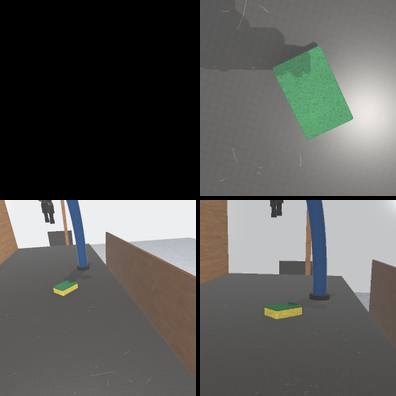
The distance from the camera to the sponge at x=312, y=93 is four hundred two millimetres.
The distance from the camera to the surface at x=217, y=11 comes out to four hundred thirty-one millimetres.
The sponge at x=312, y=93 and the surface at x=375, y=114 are one hundred four millimetres apart.
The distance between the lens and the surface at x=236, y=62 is four hundred thirty-eight millimetres.
